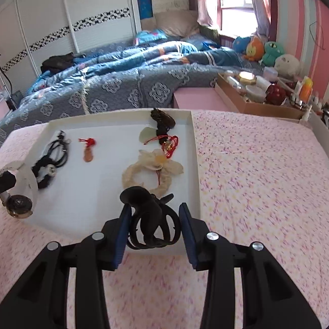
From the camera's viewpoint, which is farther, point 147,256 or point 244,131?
point 244,131

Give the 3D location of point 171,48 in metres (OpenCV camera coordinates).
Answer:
(0.073, -0.911, 0.977)

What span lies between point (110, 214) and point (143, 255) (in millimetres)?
72

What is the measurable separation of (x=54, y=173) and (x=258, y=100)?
0.559 metres

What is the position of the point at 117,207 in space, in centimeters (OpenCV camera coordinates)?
(-6.5, 5.9, 20.3)

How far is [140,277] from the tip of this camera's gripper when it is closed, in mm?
99

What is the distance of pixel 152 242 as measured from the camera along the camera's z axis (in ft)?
0.344

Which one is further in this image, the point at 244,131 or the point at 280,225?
the point at 244,131

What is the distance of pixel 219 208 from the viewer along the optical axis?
19.8cm

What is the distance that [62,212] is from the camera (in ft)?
0.640

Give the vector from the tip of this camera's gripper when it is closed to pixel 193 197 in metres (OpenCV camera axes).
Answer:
(0.046, 0.006, 0.075)

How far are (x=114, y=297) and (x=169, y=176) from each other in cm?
17.8

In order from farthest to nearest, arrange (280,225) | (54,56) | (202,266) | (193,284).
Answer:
(54,56) → (280,225) → (193,284) → (202,266)

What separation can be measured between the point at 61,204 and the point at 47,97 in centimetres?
69.5

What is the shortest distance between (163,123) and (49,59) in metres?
2.395

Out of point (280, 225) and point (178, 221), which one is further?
point (280, 225)

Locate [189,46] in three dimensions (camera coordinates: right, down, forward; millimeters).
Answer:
(222, -969, 1009)

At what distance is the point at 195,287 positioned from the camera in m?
0.138

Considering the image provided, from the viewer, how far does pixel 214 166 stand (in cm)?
23.9

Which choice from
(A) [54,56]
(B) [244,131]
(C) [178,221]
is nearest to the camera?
(C) [178,221]

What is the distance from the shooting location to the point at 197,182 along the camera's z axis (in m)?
0.196

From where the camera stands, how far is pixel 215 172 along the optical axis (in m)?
0.232

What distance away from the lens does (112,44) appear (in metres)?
1.639

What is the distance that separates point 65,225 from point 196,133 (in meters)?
0.272

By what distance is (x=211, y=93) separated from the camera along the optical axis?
0.553 meters

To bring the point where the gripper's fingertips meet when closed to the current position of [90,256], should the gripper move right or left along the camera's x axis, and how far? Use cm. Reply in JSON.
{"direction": "left", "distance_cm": 2.6}

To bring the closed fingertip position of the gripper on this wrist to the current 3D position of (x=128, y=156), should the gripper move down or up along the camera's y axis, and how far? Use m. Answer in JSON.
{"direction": "up", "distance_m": 0.051}
